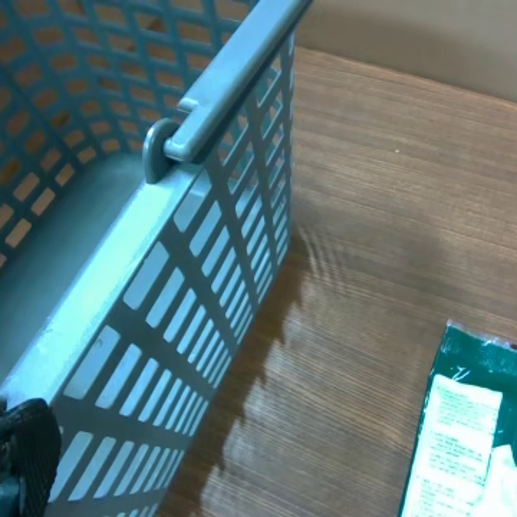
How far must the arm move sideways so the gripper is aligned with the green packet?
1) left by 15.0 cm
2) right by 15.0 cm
2) right by 15.0 cm
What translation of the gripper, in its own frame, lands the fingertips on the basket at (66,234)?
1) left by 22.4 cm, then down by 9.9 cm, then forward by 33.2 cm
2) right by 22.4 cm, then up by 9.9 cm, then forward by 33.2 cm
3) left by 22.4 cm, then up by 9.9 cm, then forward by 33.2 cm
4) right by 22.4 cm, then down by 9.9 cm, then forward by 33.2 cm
1) left by 22.4 cm, then down by 9.9 cm, then forward by 33.2 cm
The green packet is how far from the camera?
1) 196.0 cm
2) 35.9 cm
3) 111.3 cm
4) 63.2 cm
2) 35.9 cm
